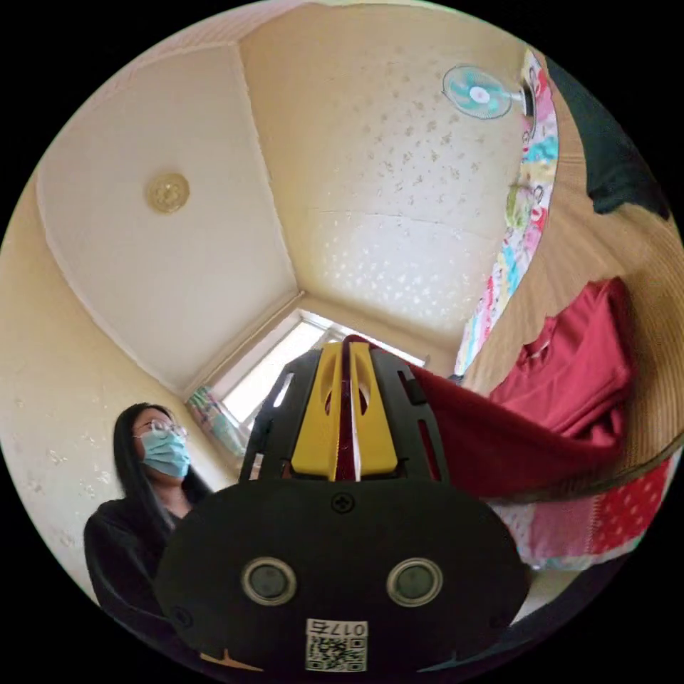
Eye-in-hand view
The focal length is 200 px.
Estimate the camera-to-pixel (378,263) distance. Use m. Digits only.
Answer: 2.04
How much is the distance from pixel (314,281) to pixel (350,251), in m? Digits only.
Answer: 0.97
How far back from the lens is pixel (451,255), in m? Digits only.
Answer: 1.49
